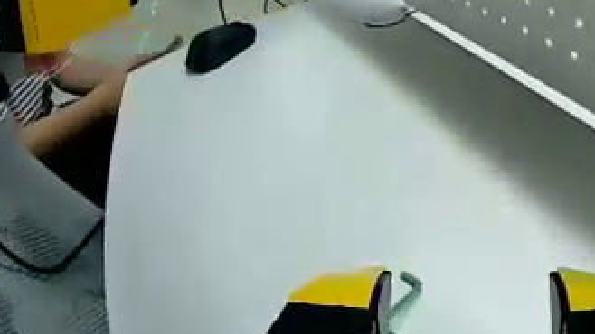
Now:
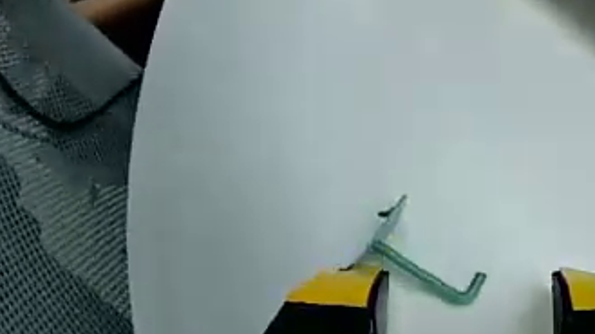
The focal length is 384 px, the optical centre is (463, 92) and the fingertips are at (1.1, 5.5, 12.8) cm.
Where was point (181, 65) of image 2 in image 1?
[138, 195]
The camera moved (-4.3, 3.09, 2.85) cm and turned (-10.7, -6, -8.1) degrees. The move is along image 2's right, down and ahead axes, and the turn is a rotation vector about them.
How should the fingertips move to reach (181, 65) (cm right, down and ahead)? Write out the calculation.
In image 1: (138, 195)
Lens distortion: too large to triangulate
Depth ≈ 21.0 cm
Right of the camera ≈ -19.3 cm
Down from the camera ≈ -1.9 cm
From the fingertips = (right, down, depth) - fingertips = (-19.3, -1.9, 21.0) - (1.1, 5.5, 12.8) = (-20.4, -7.4, 8.2) cm
Between the fingers? no
